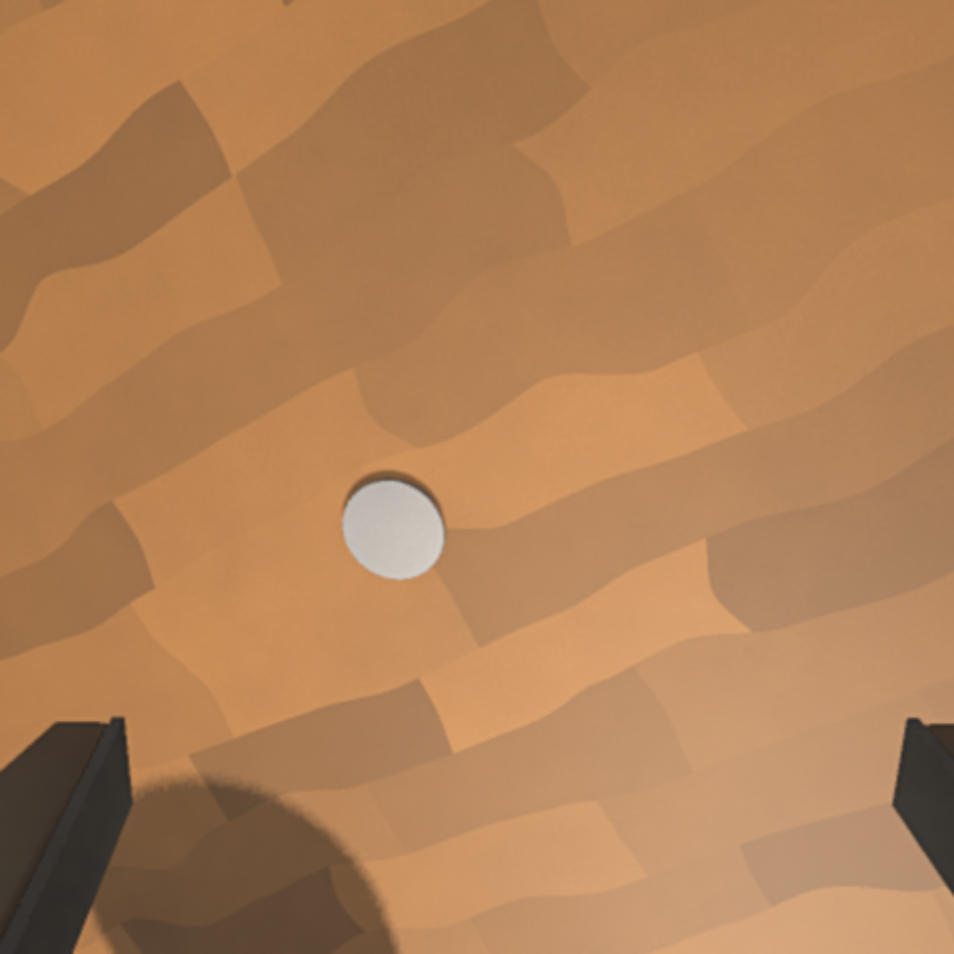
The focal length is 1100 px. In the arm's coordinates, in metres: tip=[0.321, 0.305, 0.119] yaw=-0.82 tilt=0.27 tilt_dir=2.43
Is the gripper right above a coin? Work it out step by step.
Coin: at (394, 529)
Going straight down, the gripper lands at: (623, 421)
Error right in the picture ≈ -0.046 m
Error up in the picture ≈ -0.028 m
Picture right, in the arm's axes = (cos(yaw), sin(yaw)) = (cos(-0.82), sin(-0.82)) = (0.682, -0.731)
Picture up, in the arm's axes = (-sin(yaw), cos(yaw)) = (0.731, 0.682)
Move = error right * picture right + error up * picture up = -0.046 * (0.682, -0.731) + (-0.028) * (0.731, 0.682) = (-0.052, 0.015) m
Target = tip + move = (0.321, 0.305) + (-0.052, 0.015) = (0.269, 0.320) m
Distance to move = sqrt((-0.052)^2 + 0.015^2) = 0.054 m
Lined up (within 0.02 m)? 0.054 >= 0.02, so no
